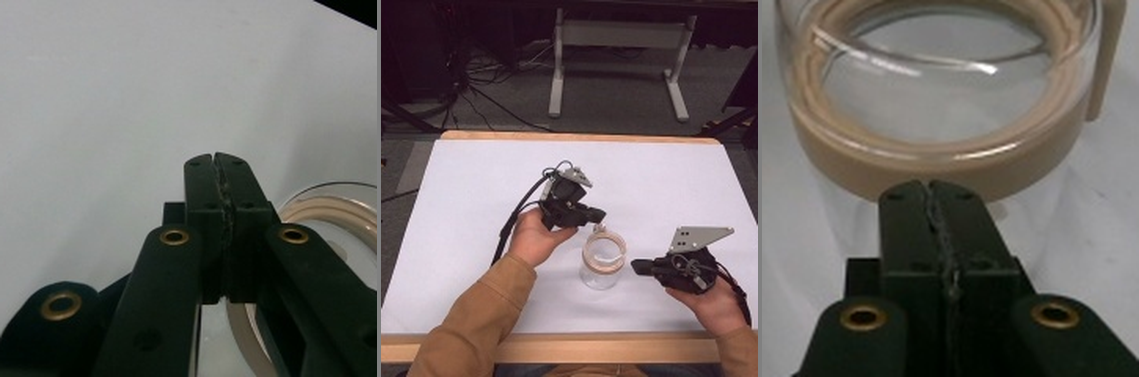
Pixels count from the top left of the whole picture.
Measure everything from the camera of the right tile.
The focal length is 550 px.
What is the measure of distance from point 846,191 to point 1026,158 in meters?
0.04

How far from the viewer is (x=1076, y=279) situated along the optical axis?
0.675 ft

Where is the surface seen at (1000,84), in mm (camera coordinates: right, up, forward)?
(11, 24, 132)

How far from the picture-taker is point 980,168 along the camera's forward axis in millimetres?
125

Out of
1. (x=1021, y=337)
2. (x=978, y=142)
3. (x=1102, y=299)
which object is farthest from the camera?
(x=1102, y=299)

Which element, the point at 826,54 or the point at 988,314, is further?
the point at 826,54

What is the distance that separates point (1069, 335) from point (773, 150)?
0.20 m

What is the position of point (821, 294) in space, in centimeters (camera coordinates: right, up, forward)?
(-4.8, -4.0, 20.0)

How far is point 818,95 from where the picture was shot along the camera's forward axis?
0.14 meters

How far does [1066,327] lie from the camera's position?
6.9 cm

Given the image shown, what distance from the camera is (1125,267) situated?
0.688ft

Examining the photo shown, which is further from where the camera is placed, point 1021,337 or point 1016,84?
point 1016,84

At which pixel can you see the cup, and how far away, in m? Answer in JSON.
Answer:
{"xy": [950, 74], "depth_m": 0.131}

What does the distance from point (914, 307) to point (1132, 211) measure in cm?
16.5

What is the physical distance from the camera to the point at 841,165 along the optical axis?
0.433ft

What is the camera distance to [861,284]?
86 millimetres

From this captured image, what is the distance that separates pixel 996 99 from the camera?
13.2 cm
